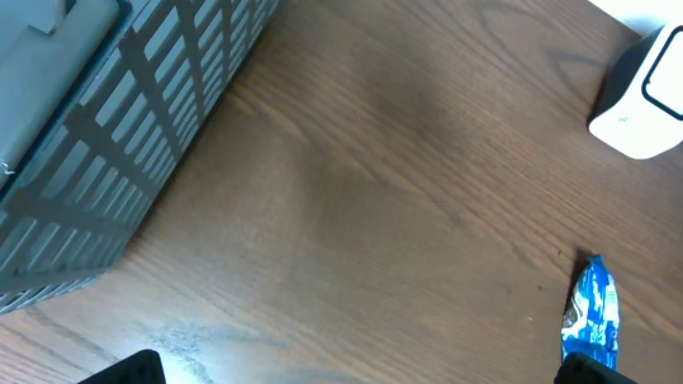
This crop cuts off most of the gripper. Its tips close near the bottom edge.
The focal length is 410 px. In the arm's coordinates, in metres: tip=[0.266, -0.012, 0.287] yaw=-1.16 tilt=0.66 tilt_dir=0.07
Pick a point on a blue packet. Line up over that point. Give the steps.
Blue packet: pixel (589, 330)
Spot straight below the gripper: (274, 313)
Gap right in the picture ≈ 0.334 m
Gap up in the picture ≈ -0.019 m
Picture right, in the arm's axes = (cos(yaw), sin(yaw)) = (cos(-1.16), sin(-1.16)) = (0.399, -0.917)
Picture up, in the arm's axes = (-sin(yaw), cos(yaw)) = (0.917, 0.399)
Move = gap right × picture right + gap up × picture up = 0.334 × (0.399, -0.917) + (-0.019) × (0.917, 0.399) = (0.116, -0.314) m
Goal = tip + move = (0.266, -0.012) + (0.116, -0.314) = (0.382, -0.326) m
Length of the move = √(0.116² + (-0.314)²) = 0.335 m
Lined up before moving (within 0.02 m)? 0.335 ≥ 0.02, so no
